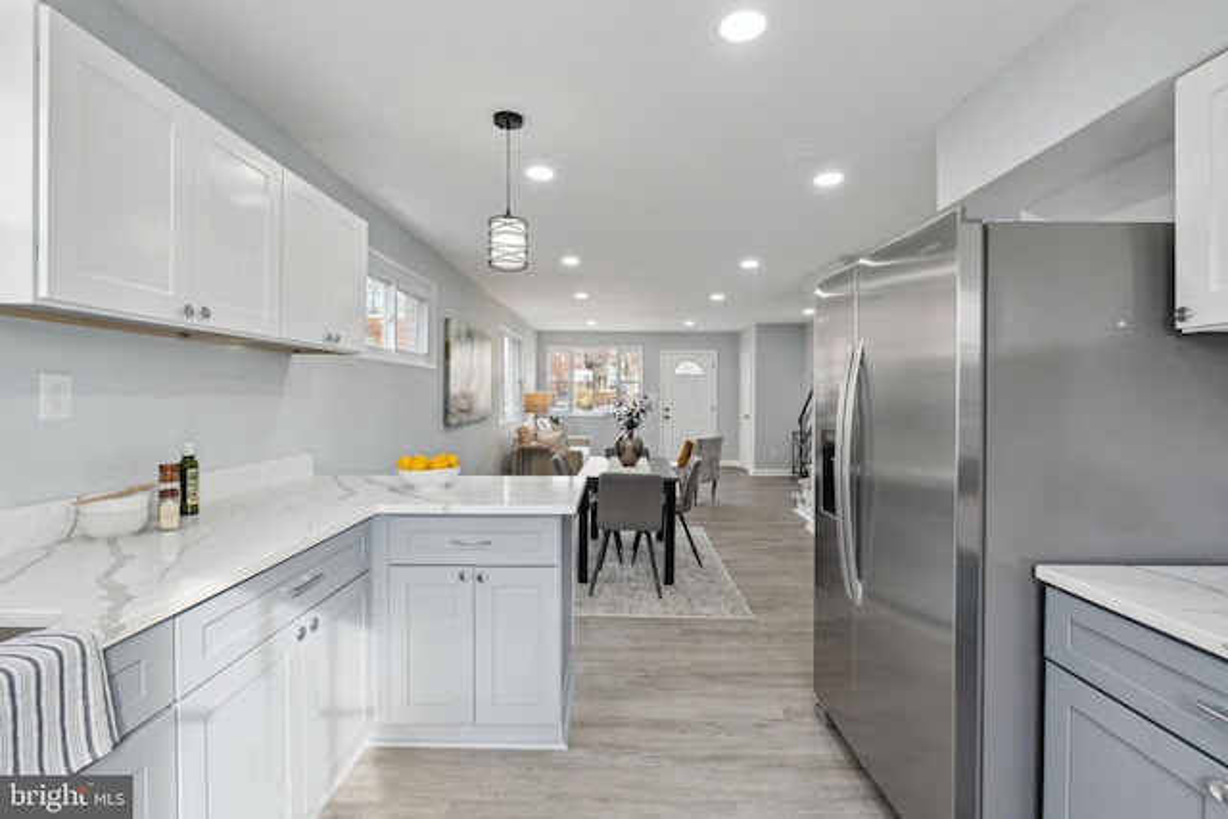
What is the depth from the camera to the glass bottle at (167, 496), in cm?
177.3
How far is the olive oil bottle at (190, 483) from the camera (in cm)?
191.8
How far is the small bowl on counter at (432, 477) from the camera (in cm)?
257.6
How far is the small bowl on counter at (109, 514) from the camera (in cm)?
164.4
